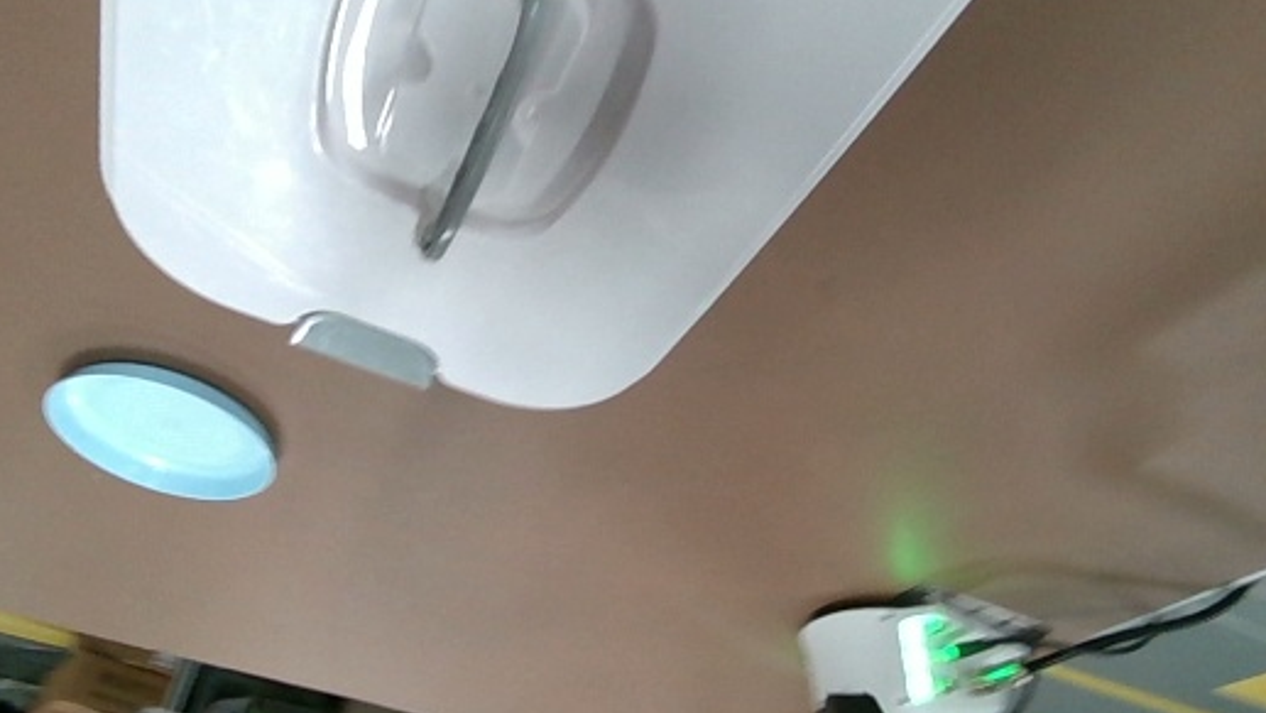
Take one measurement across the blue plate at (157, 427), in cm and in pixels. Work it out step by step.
Real size ≈ 18.8 cm
Opposite edges: (49, 392), (274, 467)
Apparent size = sqrt((274 - 49)^2 + (467 - 392)^2) = 237 px
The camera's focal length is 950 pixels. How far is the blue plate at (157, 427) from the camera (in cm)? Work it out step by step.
Depth = focal length * real size / apparent size = 950 * 18.8 / 237 = 75.4 cm
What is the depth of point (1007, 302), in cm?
57.8
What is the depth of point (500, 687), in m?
1.252
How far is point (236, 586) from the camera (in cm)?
107.1
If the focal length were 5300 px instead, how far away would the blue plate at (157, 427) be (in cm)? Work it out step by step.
Depth = focal length * real size / apparent size = 5300 * 18.8 / 237 = 420.4 cm
